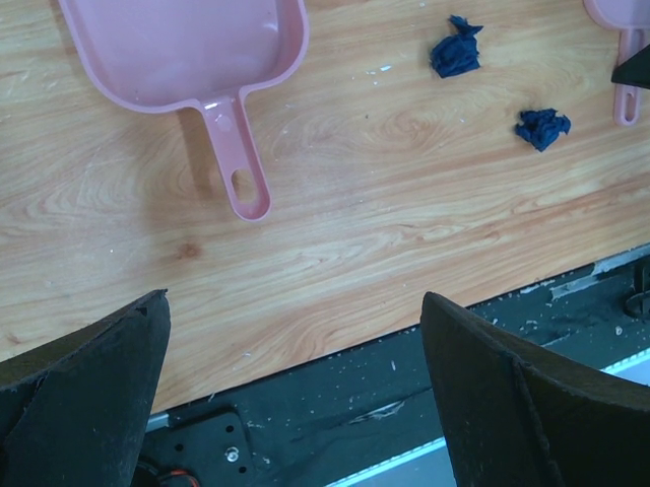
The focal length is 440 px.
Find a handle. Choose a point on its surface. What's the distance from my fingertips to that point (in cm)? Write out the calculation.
Where the fingertips would meet: pixel (294, 299), depth ≈ 14.9 cm
Handle: pixel (222, 112), depth ≈ 27.7 cm
Forward = object depth − fingertip depth = 27.7 − 14.9 = 12.8 cm
Right of the fingertips ≈ -4.6 cm
Down from the fingertips ≈ -10.3 cm
Distance = √(forward² + right² + down²) = √(12.8² + (-4.6)² + (-10.3)²) = 17.1 cm
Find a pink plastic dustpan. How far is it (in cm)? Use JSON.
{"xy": [175, 55], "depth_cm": 28.7}
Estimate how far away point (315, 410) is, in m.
0.37
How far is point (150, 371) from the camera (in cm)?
13.0
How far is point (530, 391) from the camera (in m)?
0.08
